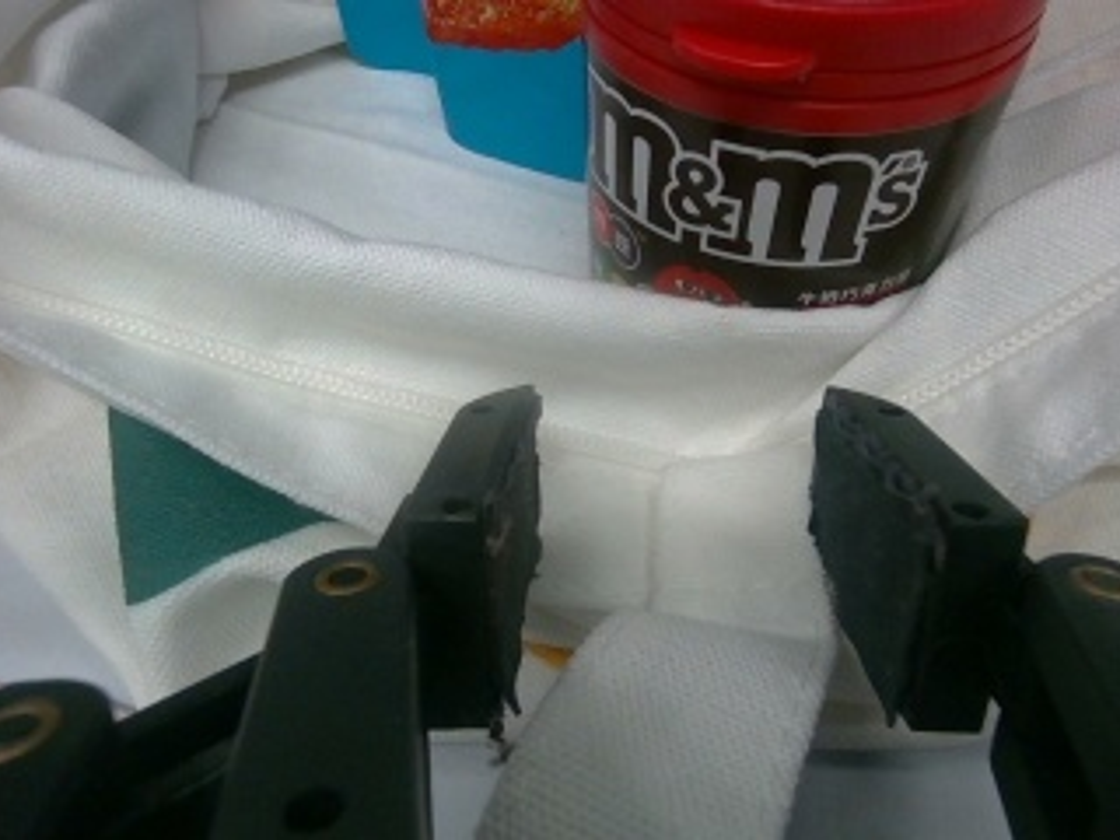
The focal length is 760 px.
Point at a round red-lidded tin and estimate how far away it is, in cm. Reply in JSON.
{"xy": [796, 113], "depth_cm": 9.1}
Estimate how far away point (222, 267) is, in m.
0.108
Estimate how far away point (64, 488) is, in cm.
12.0
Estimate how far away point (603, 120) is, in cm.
10.8
